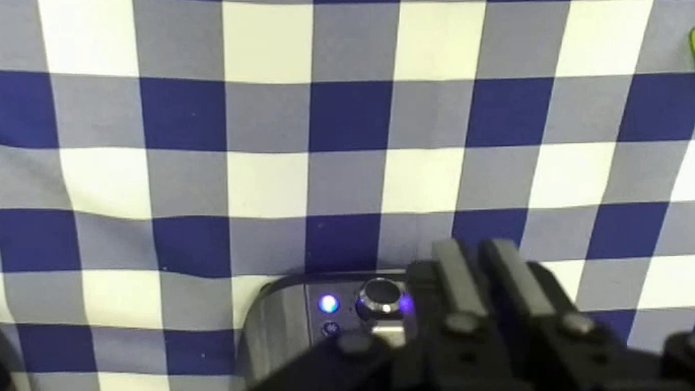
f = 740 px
In camera coordinates, the spot at pixel 226,384 has a depth of 0.48 m.
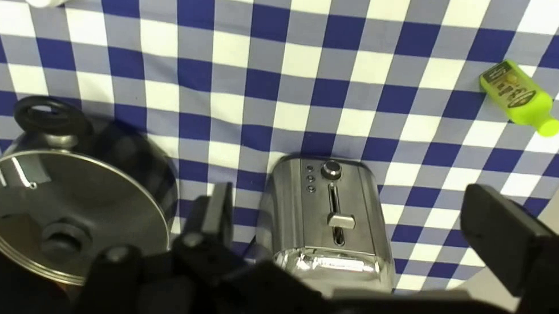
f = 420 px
In camera coordinates, the spot at pixel 343,86 has a depth of 0.53 m.
